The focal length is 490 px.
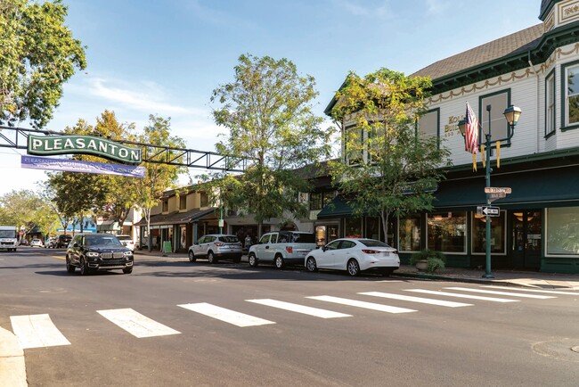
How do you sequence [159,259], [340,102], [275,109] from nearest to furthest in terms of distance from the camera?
[340,102] → [275,109] → [159,259]

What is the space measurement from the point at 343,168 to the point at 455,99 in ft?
22.3

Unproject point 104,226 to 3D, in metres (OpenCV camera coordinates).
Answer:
(-26.52, 4.66, 69.69)

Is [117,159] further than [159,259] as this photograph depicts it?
No

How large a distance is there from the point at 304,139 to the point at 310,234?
6.24 meters

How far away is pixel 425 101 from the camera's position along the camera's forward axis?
23.8m

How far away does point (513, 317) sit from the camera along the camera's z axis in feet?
29.6

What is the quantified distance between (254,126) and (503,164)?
13153 millimetres

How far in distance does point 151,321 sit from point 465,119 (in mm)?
13692

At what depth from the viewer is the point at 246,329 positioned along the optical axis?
7.83 meters

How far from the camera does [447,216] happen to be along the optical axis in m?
22.4

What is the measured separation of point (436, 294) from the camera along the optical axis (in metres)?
12.6

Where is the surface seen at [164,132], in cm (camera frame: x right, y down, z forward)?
(-1039, -506, 4031)

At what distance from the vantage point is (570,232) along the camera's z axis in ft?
59.0

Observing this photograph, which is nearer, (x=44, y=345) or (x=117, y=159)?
(x=44, y=345)

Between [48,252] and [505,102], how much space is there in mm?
39555

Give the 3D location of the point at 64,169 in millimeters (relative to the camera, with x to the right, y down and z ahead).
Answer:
(-11816, -1240, 25516)

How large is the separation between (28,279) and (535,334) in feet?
52.1

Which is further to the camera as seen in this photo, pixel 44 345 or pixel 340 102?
pixel 340 102

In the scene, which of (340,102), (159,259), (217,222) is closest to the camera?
(340,102)

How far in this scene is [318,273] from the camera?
20.3m

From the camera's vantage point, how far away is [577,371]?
214 inches

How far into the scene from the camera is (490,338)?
714cm
